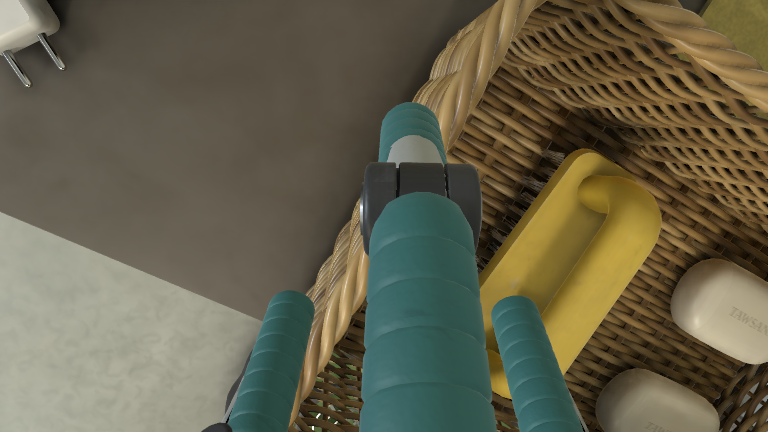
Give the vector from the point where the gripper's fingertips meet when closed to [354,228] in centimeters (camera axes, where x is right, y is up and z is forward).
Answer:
(-2.0, 1.1, 10.3)

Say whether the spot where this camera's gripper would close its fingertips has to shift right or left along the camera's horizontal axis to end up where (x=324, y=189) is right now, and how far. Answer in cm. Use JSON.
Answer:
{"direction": "left", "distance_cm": 4.2}

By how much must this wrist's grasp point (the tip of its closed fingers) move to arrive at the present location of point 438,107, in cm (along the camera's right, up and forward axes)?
(1.4, 5.7, 5.0)

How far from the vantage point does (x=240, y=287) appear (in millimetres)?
303

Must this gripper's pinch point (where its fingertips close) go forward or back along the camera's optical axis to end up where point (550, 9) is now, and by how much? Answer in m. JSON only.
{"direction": "forward", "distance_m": 0.064}

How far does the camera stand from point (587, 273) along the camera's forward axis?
0.233 metres

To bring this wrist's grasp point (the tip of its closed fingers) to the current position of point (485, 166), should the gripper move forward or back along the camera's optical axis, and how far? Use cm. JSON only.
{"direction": "forward", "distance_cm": 16.5}

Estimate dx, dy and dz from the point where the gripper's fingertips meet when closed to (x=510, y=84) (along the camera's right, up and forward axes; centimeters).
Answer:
(6.8, 9.4, 15.7)

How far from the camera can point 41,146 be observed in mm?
265

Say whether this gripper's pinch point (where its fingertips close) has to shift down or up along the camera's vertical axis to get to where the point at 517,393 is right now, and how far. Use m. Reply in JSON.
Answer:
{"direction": "down", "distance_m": 0.027}

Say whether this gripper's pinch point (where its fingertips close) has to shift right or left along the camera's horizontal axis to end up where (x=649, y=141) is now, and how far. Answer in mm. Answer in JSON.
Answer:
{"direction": "right", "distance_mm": 147}

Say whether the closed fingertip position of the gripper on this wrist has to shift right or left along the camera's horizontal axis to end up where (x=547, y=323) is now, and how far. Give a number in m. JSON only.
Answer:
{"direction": "right", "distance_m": 0.074}

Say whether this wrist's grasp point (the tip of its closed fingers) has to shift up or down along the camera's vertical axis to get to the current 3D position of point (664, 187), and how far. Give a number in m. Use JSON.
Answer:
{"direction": "up", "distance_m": 0.035}

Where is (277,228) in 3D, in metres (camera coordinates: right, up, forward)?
(-0.065, -0.008, 0.297)

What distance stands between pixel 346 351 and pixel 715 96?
24.2 cm

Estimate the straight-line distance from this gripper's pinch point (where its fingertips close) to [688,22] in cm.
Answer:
13.1

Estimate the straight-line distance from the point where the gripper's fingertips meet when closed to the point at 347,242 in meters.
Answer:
0.120

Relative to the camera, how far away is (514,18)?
155mm

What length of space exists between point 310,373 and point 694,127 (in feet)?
0.726

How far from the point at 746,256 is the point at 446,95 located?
30.5cm
